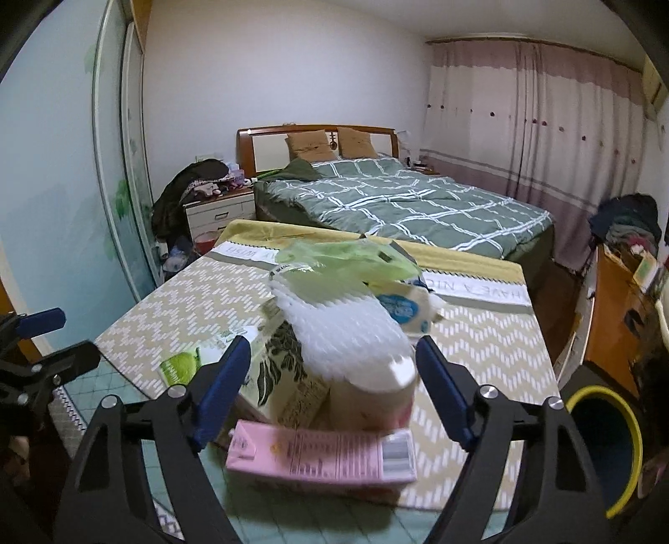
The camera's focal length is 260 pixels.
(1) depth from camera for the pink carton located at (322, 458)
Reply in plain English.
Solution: About 12.8 cm.
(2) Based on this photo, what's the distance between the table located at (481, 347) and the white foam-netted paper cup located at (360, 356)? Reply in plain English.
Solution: Close to 21.4 cm.
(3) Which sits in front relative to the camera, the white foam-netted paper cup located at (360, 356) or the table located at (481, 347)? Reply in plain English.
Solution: It's the white foam-netted paper cup.
